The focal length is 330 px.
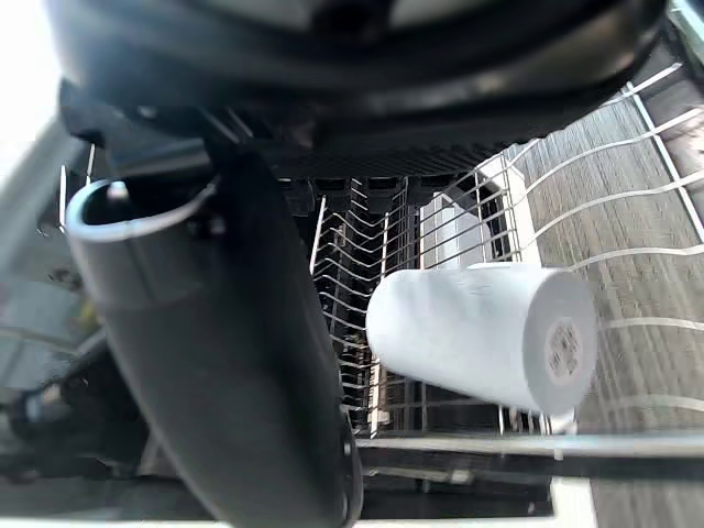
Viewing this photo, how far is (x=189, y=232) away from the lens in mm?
46

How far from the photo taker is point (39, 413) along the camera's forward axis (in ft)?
0.584

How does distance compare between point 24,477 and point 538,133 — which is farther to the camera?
point 24,477

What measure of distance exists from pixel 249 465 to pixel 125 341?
32 mm

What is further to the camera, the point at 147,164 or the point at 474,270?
the point at 474,270

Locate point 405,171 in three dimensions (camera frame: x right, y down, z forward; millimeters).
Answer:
(11, -24, 82)

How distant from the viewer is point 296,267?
0.205 feet

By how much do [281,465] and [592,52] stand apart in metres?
0.086

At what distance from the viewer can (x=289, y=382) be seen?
0.061m

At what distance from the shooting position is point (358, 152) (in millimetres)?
64

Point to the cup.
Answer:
(473,342)

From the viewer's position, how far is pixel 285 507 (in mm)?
69

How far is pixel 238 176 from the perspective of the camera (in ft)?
0.173

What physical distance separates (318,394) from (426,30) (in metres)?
0.064

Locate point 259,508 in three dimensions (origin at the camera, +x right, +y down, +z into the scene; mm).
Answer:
(-20, 48, 67)

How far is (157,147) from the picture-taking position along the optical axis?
5.0 centimetres

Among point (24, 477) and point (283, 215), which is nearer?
point (283, 215)

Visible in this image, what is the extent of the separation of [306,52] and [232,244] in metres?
0.028
